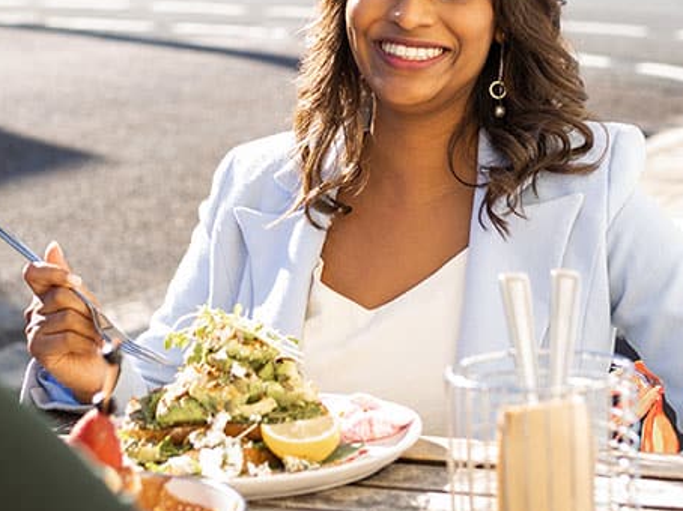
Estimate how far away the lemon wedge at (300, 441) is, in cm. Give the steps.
Edge pixels: (264, 443), (340, 431)
True span ≈ 9.3 cm
Apparent span = √((340 − 264)² + (443 − 431)²) = 77 px
Focal length ≈ 1820 px
Depth = focal length × true span / apparent span = 1820 × 9.3 / 77 = 219.8 cm
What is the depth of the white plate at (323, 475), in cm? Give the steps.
Edge pixels: (222, 480), (421, 420)
True span ≈ 24.2 cm
Apparent span = √((421 − 222)² + (480 − 420)²) = 208 px
Depth = focal length × true span / apparent span = 1820 × 24.2 / 208 = 211.8 cm
